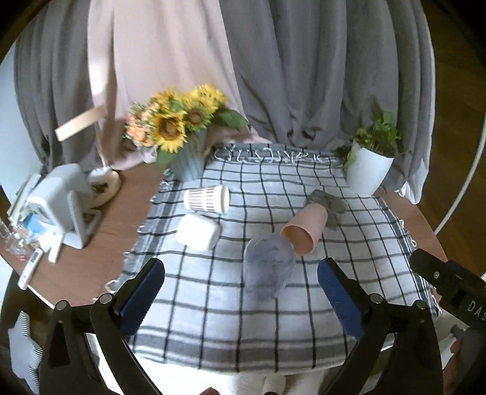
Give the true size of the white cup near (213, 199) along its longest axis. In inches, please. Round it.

about 4 inches

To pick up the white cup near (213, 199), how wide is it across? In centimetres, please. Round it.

about 5 centimetres

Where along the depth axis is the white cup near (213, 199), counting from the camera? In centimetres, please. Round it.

about 40 centimetres

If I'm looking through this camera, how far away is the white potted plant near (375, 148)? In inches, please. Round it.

about 16 inches

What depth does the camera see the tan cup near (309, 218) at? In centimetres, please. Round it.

about 34 centimetres

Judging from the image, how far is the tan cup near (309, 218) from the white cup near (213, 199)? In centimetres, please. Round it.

about 20 centimetres

